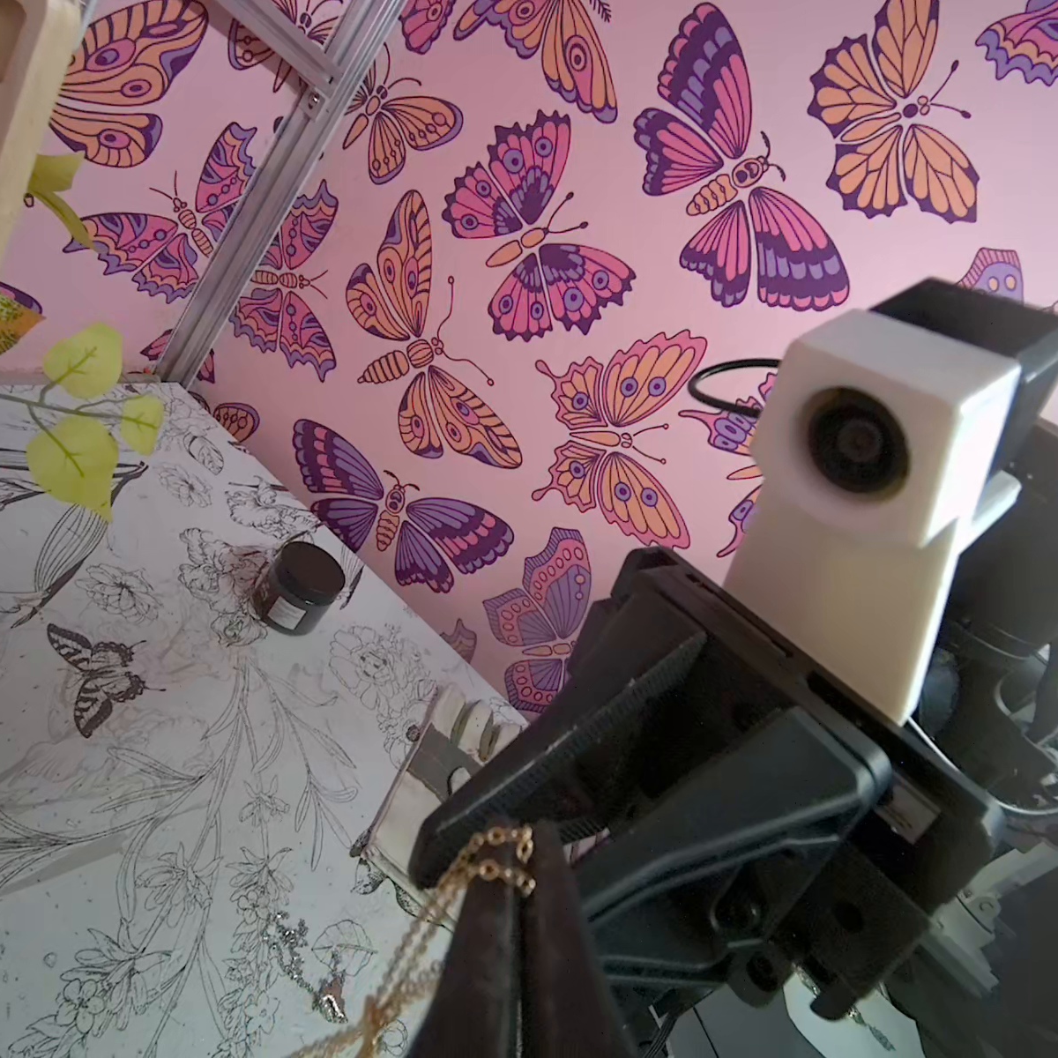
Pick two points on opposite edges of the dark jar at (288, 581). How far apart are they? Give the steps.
Actual size ≈ 6.6 cm
Edges: (268, 566), (325, 610)
Size in pixels = √((325 − 268)² + (610 − 566)²) = 72 px
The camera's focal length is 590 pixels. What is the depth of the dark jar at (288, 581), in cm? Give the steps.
Depth = focal length × actual size / size in pixels = 590 × 6.6 / 72 = 54.1 cm
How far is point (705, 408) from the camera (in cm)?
67.7
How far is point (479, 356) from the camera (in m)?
0.727
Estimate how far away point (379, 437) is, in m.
0.779
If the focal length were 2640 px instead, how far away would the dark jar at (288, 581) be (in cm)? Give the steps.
Depth = focal length × actual size / size in pixels = 2640 × 6.6 / 72 = 242.0 cm
